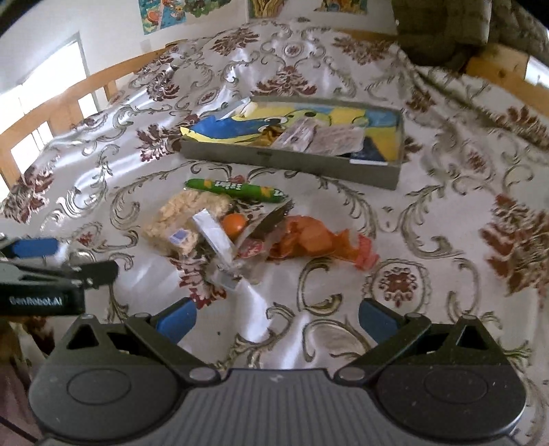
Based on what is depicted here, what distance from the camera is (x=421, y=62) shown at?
1.928 feet

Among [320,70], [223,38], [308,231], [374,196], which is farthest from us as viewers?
[223,38]

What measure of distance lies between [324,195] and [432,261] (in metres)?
0.149

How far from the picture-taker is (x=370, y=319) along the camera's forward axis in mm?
111

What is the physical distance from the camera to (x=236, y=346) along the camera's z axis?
0.180 metres

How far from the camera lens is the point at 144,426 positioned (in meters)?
0.034

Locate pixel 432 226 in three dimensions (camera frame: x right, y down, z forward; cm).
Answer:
(18.0, -1.4, 26.0)

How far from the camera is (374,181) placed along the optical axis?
303mm

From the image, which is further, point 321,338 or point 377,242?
point 377,242

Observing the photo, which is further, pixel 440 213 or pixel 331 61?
pixel 331 61

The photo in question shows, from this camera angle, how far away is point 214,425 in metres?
0.038

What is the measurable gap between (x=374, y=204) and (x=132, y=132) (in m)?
0.452

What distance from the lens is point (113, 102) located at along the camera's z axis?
54.6 cm

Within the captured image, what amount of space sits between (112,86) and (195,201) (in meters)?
0.695

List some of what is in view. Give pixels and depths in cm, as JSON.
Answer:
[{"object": "shallow grey tray", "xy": [288, 161], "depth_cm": 33.5}, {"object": "small orange round sweet", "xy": [233, 223], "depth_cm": 27.5}, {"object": "orange packet", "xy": [319, 240], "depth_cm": 24.3}, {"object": "green stick packet", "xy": [237, 188], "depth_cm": 32.2}, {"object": "silver wrapper", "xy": [214, 236], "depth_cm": 25.7}]

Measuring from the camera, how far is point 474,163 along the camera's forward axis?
1.026 ft

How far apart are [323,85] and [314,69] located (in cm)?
6.6

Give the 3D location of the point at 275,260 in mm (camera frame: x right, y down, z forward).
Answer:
(-3, 22, 255)
